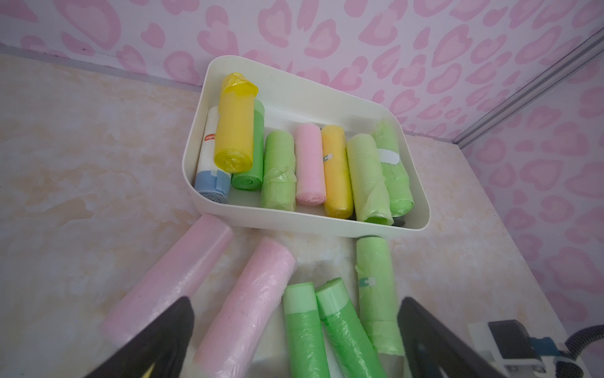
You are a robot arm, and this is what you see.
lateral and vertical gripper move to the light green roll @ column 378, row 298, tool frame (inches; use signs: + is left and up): [-4.2, -6.0]
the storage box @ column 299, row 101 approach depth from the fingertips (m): 0.372
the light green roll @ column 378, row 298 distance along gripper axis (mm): 121
